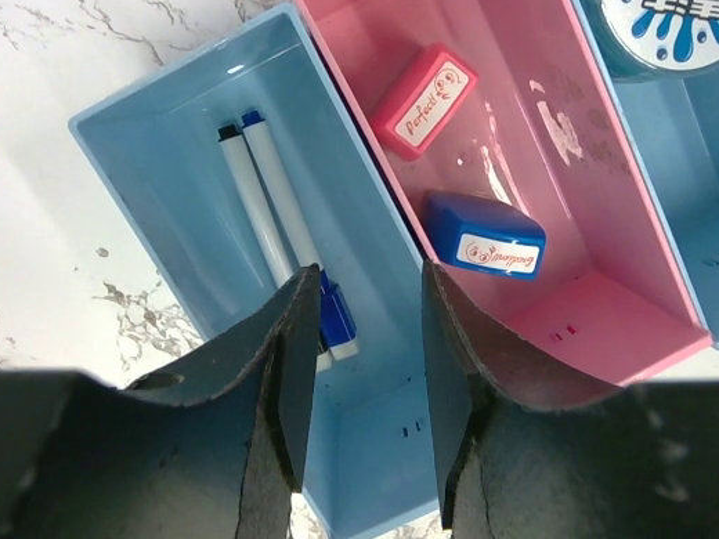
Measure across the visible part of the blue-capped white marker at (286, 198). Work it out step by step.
Physical size ≈ 11.4 cm
Endpoints: (252, 111), (348, 355)
Size in pixels = √((348 - 252)² + (355 - 111)²) = 262 px
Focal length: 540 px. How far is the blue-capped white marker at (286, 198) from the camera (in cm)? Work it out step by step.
Distance from the camera = focal length × physical size / size in pixels = 540 × 11.4 / 262 = 23.5 cm
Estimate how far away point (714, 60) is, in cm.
17.0
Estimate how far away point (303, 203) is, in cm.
23.6
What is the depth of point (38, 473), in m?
0.031
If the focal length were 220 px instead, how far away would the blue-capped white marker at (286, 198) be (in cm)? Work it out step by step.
Distance from the camera = focal length × physical size / size in pixels = 220 × 11.4 / 262 = 9.6 cm
